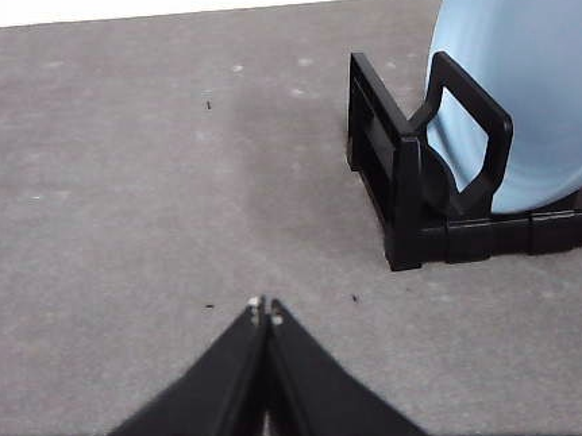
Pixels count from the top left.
1. Would the surface at (330, 396) be more than 2 inches from the camera in this shot? Return JSON.
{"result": true}
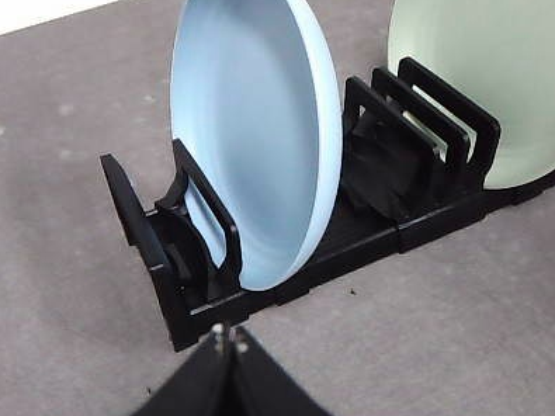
2. Would the surface at (399, 315) be more than 20 inches from the camera in this shot? Return JSON.
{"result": false}
